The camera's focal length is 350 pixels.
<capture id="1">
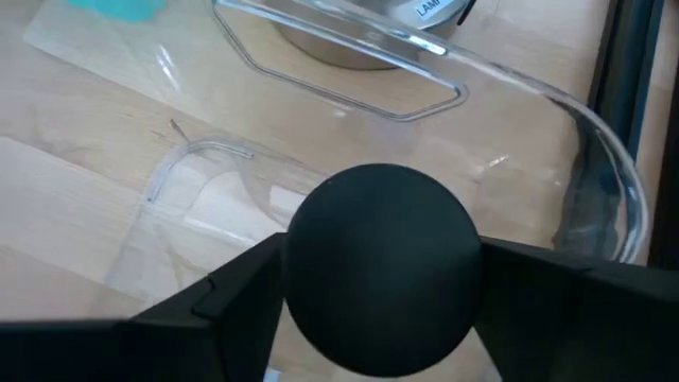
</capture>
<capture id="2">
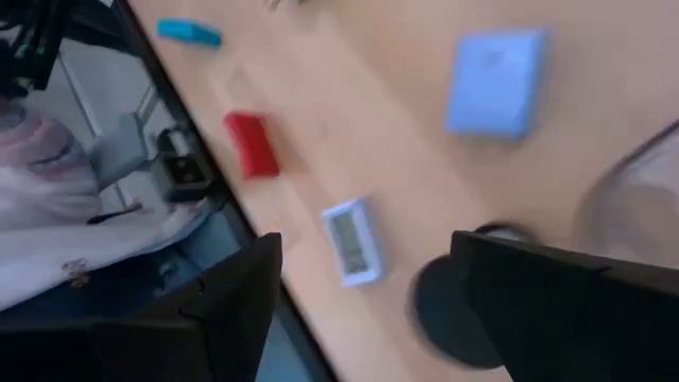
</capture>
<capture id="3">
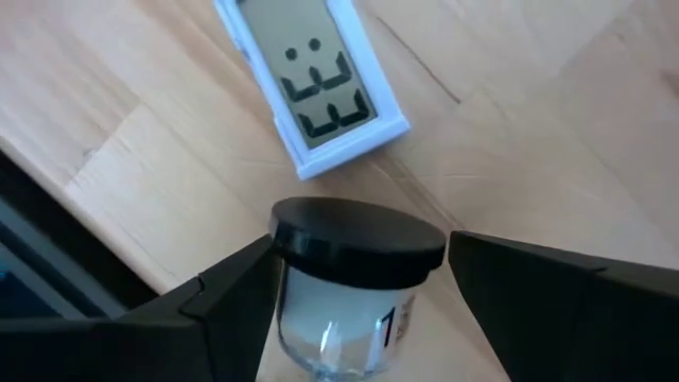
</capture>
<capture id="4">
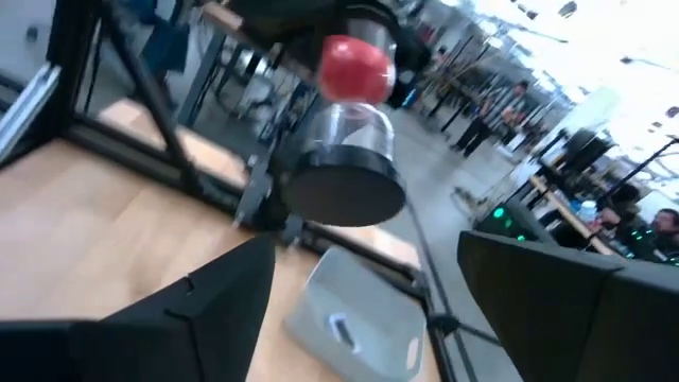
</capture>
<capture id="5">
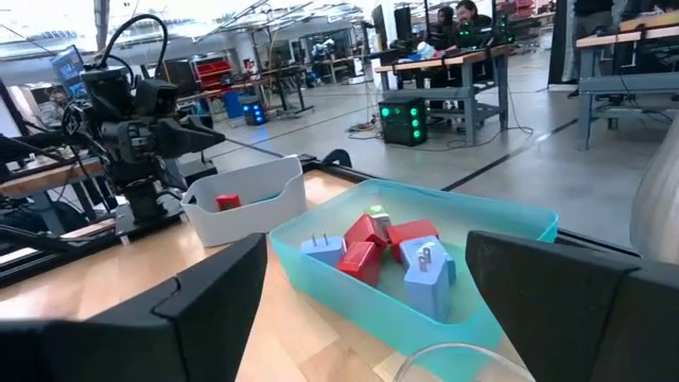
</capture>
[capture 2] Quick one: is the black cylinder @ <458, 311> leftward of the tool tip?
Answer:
No
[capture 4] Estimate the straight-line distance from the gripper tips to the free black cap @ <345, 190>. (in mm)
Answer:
Around 25 mm
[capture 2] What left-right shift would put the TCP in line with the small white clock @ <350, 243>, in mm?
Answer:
1 mm to the left
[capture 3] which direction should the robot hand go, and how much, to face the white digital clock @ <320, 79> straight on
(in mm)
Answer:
16 mm to the left; 51 mm up
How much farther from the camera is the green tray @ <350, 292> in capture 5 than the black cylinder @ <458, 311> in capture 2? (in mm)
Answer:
168 mm
